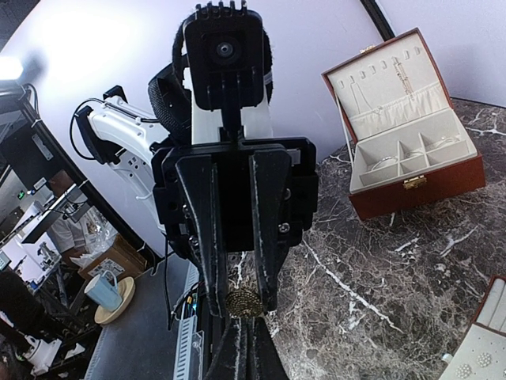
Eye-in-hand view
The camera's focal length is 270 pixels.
The gold beaded stud — depth? In cm, please. No need to be exact. Say it as you would aloud.
Nine centimetres.
Would a ruler show the gold beaded stud as wider than 2.3 centimetres?
No.
